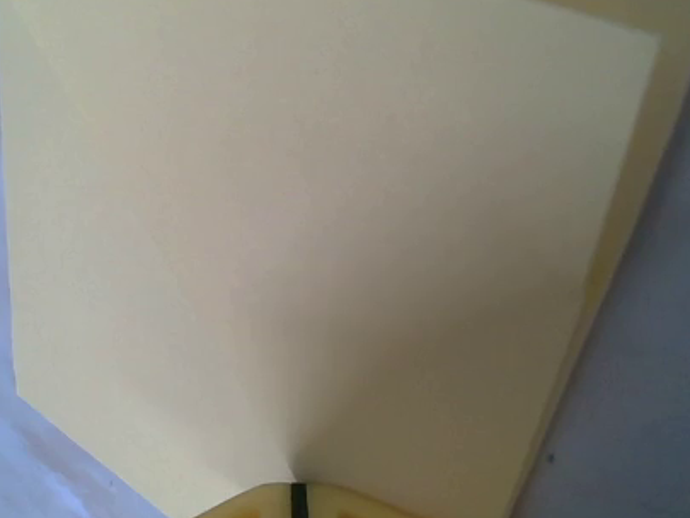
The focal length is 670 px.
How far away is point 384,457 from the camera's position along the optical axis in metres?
0.08

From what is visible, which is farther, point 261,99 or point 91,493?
point 91,493

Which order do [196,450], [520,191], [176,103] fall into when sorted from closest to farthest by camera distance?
1. [520,191]
2. [176,103]
3. [196,450]

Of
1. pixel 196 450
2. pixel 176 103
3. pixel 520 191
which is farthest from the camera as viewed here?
pixel 196 450

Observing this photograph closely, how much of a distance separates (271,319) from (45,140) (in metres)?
0.05

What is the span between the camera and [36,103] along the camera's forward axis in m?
0.10

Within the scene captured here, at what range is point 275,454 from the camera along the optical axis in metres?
0.09

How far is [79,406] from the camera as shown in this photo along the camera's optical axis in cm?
12.1

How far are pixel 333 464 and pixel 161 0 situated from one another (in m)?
0.06

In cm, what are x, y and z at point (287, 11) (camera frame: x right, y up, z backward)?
(-0.6, 2.7, -7.2)

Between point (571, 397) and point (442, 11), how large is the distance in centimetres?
3.9

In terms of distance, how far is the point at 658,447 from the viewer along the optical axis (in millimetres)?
64

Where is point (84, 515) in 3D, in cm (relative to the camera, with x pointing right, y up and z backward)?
(-5.4, -5.3, -13.4)

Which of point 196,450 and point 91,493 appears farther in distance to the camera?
point 91,493

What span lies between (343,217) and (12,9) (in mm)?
63

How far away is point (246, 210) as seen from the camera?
8.4cm

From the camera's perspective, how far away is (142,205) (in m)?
0.09

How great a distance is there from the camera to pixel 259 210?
3.24 inches

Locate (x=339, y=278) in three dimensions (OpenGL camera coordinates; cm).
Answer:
(-0.1, -0.2, -7.9)

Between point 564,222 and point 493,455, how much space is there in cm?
2.8

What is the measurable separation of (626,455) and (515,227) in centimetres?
2.5

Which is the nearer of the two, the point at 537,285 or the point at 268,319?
the point at 537,285

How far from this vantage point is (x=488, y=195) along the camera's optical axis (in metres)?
0.07
